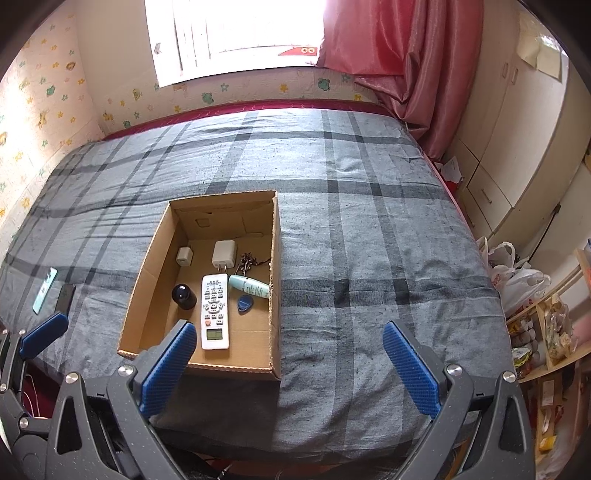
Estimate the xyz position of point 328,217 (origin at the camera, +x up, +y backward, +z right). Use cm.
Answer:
(8.6, -50.0, 8.3)

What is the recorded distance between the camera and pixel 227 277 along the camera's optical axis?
1.286ft

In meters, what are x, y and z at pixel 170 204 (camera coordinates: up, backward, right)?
(0.102, -0.394, -0.238)

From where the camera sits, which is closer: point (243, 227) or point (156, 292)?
point (156, 292)

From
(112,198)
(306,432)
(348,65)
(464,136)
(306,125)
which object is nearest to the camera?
(306,432)

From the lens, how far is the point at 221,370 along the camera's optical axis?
0.728 feet

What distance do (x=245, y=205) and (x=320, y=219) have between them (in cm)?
17.4

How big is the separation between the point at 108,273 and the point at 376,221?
659 mm

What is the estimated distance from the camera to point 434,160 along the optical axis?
3.924ft

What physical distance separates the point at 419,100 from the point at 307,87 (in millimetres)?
635

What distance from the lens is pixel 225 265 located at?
418 millimetres

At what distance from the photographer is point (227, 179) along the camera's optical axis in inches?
23.52

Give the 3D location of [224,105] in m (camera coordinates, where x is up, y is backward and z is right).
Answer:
(0.901, -1.106, -0.404)

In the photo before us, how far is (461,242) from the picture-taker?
430 mm

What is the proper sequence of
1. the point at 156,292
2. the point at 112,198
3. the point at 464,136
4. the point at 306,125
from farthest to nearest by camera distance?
the point at 464,136 > the point at 306,125 > the point at 112,198 > the point at 156,292

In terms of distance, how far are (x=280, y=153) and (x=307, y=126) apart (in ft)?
0.695

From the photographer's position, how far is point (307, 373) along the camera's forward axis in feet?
1.019

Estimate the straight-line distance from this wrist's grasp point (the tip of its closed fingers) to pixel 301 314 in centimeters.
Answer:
25.0

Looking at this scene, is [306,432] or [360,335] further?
[360,335]

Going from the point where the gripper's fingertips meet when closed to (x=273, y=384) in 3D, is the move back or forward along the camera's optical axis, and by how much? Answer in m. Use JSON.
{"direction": "forward", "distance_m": 0.170}

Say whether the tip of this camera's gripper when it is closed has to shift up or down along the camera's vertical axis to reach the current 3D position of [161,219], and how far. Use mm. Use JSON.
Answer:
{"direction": "up", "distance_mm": 103}

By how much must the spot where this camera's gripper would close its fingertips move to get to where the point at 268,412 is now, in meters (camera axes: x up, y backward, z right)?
(-0.192, -0.143, -0.035)

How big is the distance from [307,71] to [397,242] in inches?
44.93

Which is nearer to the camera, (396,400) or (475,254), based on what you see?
(396,400)

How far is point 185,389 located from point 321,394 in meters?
0.214

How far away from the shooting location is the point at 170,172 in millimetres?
655

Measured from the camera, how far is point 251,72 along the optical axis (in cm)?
97.3
